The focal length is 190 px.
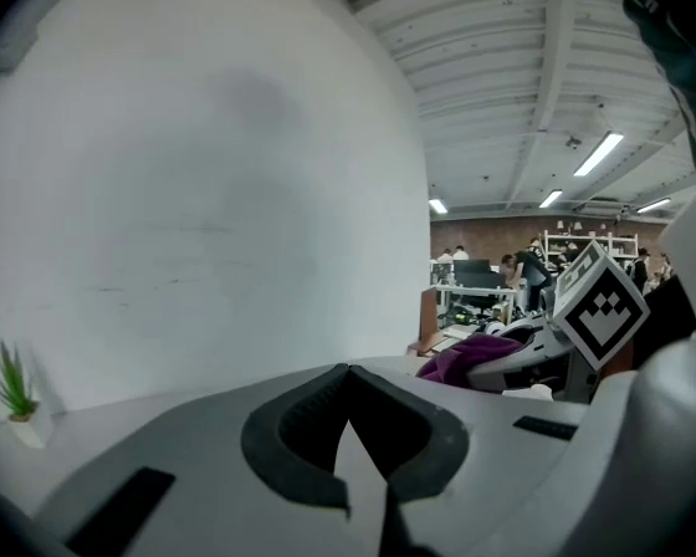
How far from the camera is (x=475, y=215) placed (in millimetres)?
4397

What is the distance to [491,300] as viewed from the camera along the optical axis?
284.5 cm

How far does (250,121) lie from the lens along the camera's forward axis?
300 mm

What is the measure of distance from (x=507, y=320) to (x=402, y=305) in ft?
9.16

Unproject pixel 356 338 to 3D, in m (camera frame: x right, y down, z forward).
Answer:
(0.029, 0.212, 0.641)

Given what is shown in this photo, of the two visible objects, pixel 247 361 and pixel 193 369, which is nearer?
pixel 193 369

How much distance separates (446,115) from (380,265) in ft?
7.04

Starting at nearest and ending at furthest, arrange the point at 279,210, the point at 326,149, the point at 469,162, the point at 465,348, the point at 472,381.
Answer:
the point at 472,381
the point at 465,348
the point at 279,210
the point at 326,149
the point at 469,162

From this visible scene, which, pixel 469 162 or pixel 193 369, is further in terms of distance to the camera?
pixel 469 162

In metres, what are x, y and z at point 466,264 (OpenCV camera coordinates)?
(2.027, -0.238, 2.902)

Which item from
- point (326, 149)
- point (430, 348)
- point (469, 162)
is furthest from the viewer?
point (469, 162)

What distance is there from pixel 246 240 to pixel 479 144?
3304mm

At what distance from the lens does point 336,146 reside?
1.700 ft

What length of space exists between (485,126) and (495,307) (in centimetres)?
249.8

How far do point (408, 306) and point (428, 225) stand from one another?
0.73m

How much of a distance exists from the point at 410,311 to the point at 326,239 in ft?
2.56

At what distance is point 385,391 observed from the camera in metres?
0.07

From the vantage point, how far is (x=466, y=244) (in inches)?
186.40

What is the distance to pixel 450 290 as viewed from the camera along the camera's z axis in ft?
9.50

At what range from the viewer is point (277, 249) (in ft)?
1.28

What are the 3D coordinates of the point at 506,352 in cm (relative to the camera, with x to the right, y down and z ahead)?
(17.1, 8.1, 16.1)

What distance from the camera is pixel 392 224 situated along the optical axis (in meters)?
0.85

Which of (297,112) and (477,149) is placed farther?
(477,149)
